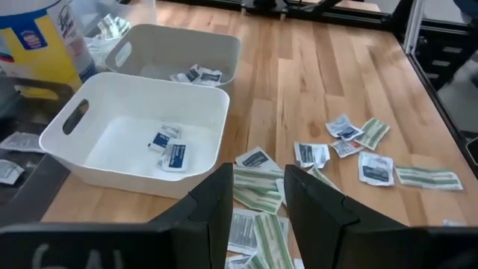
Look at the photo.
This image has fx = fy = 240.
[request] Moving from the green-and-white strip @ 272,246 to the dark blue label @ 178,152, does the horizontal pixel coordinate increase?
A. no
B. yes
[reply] A. no
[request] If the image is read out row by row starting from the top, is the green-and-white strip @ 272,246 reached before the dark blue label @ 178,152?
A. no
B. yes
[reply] A. no
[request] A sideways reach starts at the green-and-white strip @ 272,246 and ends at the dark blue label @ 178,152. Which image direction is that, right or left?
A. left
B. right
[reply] A. left
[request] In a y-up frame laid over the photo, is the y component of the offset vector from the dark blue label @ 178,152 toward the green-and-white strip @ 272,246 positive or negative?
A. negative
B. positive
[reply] A. negative
